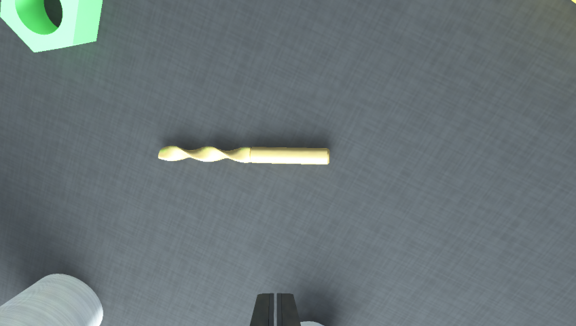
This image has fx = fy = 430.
the nut seen at (41, 27) camera distance ... 21.7 cm.
camera depth of the spot at pixel (134, 279) ... 28.2 cm.
distance between the nut seen at (41, 27) and the spot at pixel (134, 279) ... 16.2 cm.
the spot at pixel (245, 50) depth ... 21.6 cm.
the spot at pixel (333, 190) distance from the spot at pixel (335, 87) ... 5.8 cm.
the spot at pixel (335, 87) depth from viewpoint ... 21.6 cm.
